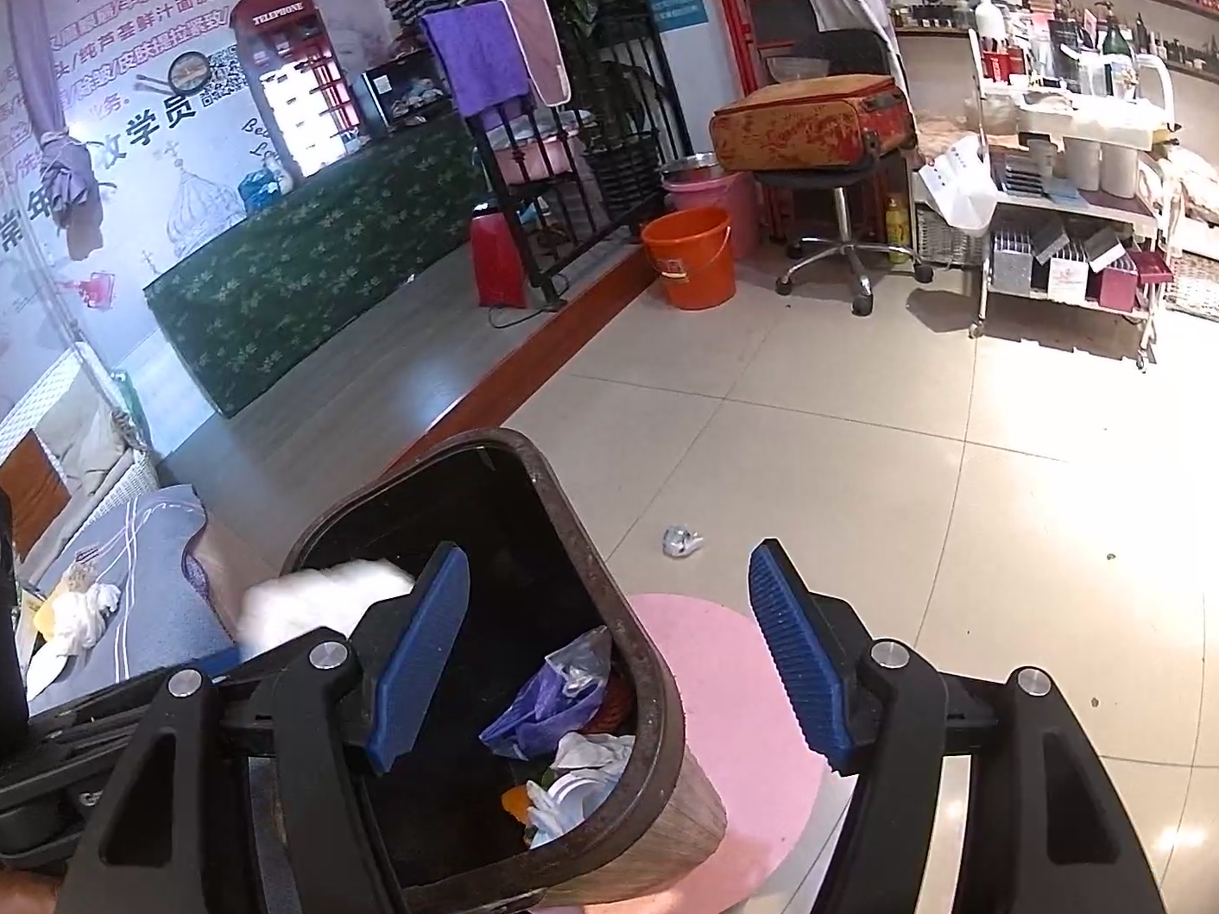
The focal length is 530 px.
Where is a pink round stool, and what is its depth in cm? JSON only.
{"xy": [739, 733], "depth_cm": 39.6}
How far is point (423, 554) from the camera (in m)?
0.378
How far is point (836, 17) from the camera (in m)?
1.143
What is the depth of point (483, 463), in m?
0.362
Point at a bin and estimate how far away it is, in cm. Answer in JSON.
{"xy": [653, 690], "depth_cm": 17.8}
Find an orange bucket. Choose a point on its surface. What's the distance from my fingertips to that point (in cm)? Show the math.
Where the fingertips would meet: pixel (618, 567), depth ≈ 12.9 cm
Orange bucket: pixel (691, 258), depth ≈ 149.6 cm
Forward = object depth - fingertip depth = 149.6 - 12.9 = 136.7 cm
Right of the fingertips ≈ 22.7 cm
Down from the fingertips ≈ -51.0 cm
Total distance = sqrt(forward^2 + right^2 + down^2) = sqrt(136.7^2 + 22.7^2 + (-51.0)^2) = 147.7 cm
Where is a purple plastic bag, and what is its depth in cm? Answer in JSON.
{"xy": [549, 707], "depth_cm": 38.3}
